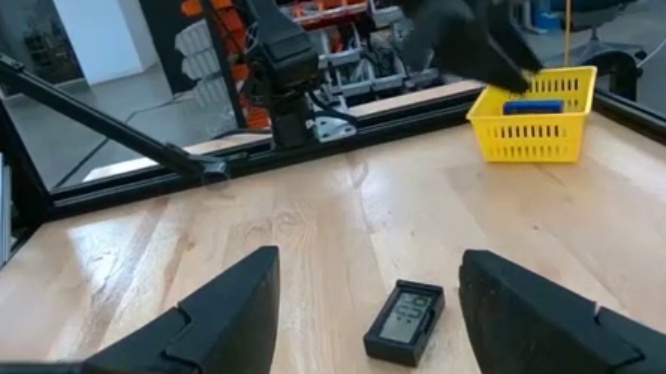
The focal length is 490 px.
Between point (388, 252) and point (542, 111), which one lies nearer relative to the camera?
point (388, 252)

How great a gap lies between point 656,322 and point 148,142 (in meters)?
0.551

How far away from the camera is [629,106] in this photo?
0.538m

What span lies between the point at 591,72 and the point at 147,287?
0.514 meters

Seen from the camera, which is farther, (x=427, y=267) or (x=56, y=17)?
(x=56, y=17)

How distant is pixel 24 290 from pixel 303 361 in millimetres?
337

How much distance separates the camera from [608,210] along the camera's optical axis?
0.404m

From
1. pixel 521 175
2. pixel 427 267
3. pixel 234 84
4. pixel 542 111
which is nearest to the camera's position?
pixel 427 267

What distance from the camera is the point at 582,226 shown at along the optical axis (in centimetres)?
39.0

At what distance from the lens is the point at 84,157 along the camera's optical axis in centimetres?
342.3

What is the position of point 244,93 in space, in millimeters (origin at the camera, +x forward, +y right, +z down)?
(625, -115, -121)

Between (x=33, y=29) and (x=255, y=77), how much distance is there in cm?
515.3

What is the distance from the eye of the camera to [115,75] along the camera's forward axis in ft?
16.329

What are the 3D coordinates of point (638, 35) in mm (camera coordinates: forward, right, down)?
(3248, 2030, -1011)

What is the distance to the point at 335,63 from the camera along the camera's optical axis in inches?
88.51

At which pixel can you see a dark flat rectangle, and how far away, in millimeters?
[406, 320], 320 millimeters

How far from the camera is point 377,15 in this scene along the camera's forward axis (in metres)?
2.164

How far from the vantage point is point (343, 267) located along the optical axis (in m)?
0.410
